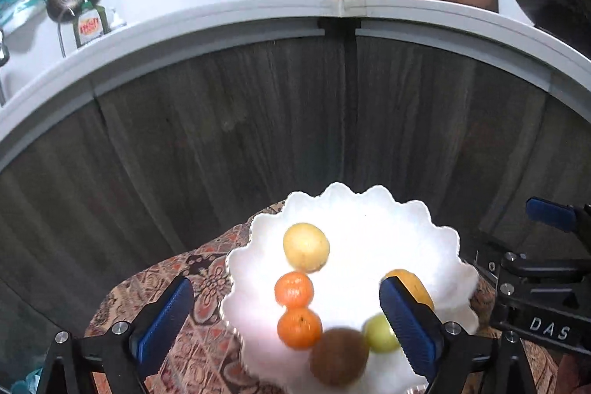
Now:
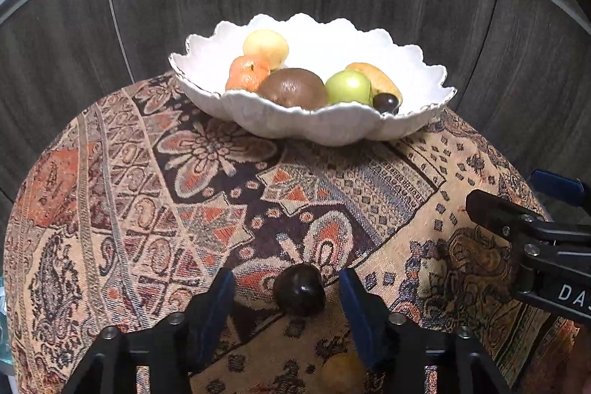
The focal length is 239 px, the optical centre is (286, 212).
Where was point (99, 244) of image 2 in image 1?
out of view
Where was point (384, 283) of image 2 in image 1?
out of view
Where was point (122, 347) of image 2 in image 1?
on the gripper
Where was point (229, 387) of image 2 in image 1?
out of view
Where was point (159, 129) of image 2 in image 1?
[219, 350]
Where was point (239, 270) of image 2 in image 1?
out of view
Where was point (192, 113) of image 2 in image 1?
hidden
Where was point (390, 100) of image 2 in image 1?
hidden
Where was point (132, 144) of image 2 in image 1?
[197, 362]
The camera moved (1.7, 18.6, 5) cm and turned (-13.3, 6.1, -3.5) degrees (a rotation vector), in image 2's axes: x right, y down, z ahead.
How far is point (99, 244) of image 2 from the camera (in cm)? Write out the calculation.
Match in image 1: out of view, so can't triangulate
Depth by eye ≈ 14.1 cm
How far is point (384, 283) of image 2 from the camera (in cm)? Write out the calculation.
Match in image 1: out of view, so can't triangulate
Depth by eye ≈ 13.5 cm
